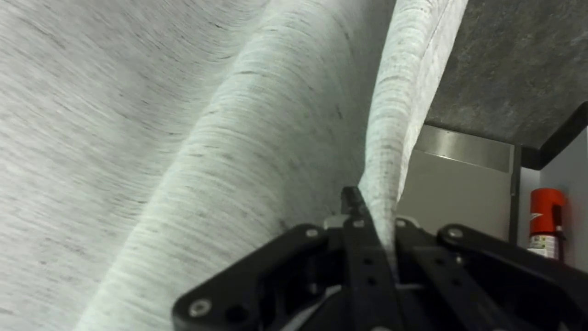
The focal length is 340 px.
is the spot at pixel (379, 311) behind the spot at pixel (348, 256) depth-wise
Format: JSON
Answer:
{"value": false}
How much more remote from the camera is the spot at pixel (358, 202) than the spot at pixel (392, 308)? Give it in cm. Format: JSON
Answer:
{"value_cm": 7.0}
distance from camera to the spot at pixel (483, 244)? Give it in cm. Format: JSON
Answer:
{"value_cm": 11.3}
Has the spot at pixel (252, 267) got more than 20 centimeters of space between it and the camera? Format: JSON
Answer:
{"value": false}
